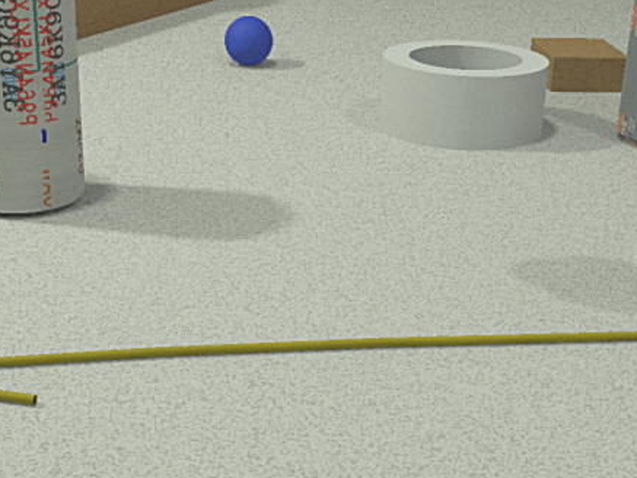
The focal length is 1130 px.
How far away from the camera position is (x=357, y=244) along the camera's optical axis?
1.867ft

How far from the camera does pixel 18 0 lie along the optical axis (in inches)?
21.56

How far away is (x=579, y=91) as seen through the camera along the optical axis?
2.876 feet

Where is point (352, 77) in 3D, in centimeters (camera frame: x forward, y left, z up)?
(90.1, -2.7, 12.8)

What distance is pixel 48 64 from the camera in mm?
567

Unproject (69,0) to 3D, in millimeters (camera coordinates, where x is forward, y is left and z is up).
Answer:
(571, 126, 120)

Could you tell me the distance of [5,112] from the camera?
1.855 feet

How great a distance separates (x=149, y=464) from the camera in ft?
1.24

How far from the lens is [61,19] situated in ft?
1.86

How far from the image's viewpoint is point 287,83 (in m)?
0.88

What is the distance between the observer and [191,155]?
70.0 centimetres
